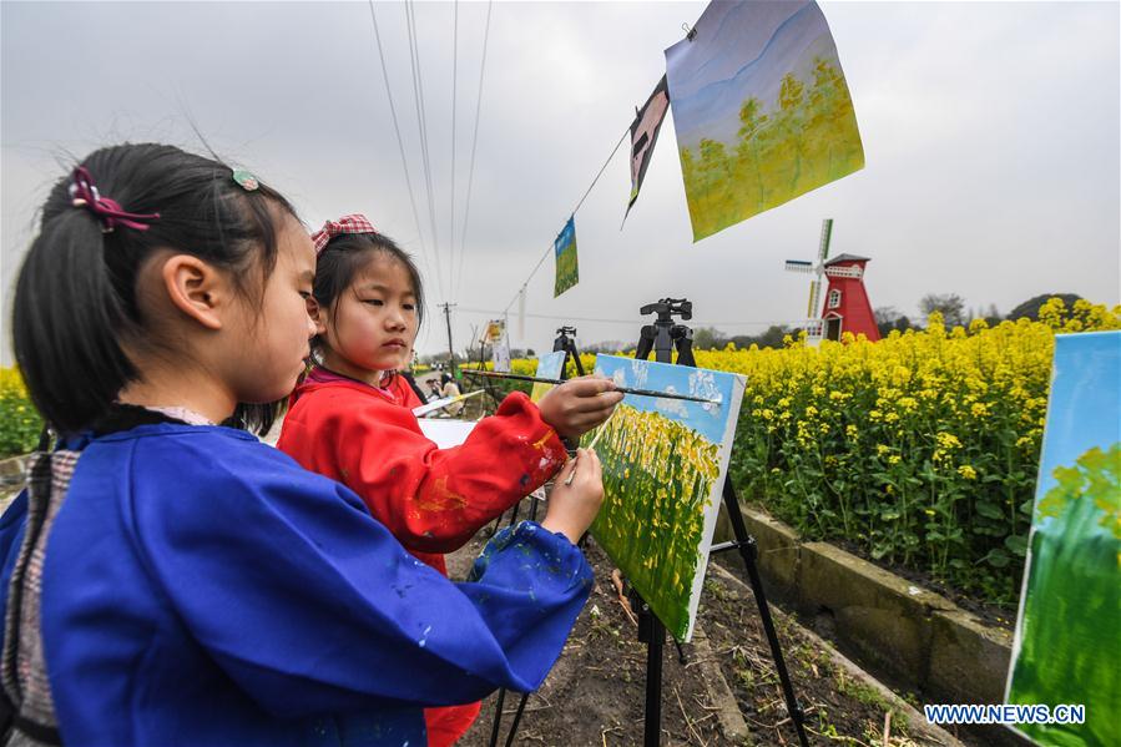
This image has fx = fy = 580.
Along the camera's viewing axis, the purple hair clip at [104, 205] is 14.0 in out.
